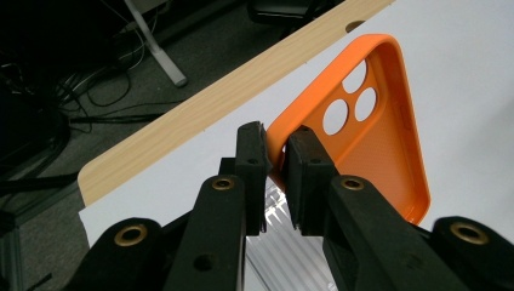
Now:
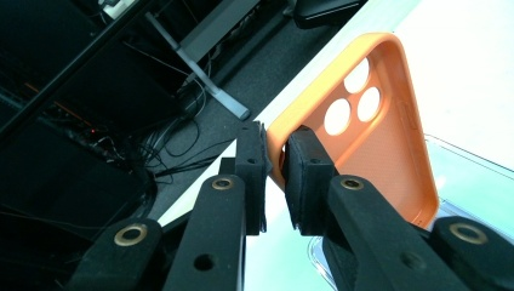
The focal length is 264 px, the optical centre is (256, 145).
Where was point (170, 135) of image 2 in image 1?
[95, 81]
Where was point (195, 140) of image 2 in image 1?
[124, 94]
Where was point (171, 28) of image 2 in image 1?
out of view
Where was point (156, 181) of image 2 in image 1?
[71, 127]
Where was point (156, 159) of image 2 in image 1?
[75, 103]
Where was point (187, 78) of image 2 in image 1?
[126, 25]
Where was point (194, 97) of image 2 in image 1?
[131, 49]
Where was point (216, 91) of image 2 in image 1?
[156, 50]
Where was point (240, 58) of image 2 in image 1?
[189, 24]
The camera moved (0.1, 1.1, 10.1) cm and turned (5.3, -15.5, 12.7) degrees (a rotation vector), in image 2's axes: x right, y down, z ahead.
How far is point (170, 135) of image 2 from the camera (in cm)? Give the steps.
Same point in image 1: (95, 81)
Lens distortion: small
With the camera's turn undone = (95, 81) rotated by (-5.3, 15.5, -12.7) degrees = (176, 137)
Disparity in x = 176 - 170 = 6 px, too small to triangulate
Depth ~ 169.8 cm
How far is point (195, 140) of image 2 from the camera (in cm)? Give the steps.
Same point in image 1: (124, 94)
Lens distortion: small
With the camera's turn undone = (124, 94) rotated by (-5.3, 15.5, -12.7) degrees = (200, 142)
Disparity in x = 200 - 195 = 5 px, too small to triangulate
Depth ~ 153.6 cm
